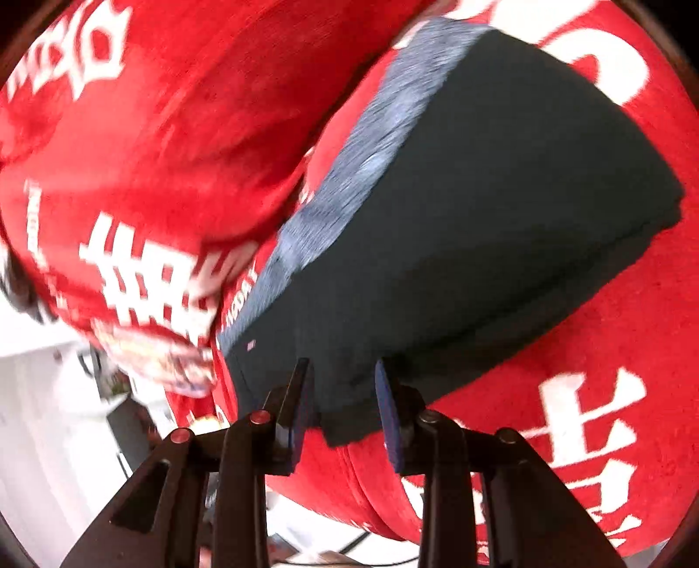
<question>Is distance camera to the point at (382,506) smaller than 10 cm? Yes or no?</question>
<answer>no</answer>
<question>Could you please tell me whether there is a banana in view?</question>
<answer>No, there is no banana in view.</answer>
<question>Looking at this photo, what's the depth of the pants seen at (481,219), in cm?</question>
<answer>approximately 11.7 cm</answer>
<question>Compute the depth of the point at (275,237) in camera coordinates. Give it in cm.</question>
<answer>approximately 38.2 cm</answer>
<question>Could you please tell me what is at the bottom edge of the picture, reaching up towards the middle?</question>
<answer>Black gripper fingers</answer>
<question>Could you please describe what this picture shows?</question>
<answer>A black two-fingered gripper is held over a folded dark garment with a grey band, lying on red fabric with white characters printed on it.</answer>
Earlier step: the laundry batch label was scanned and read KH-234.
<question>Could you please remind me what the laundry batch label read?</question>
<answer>The laundry batch label read KH-234.</answer>
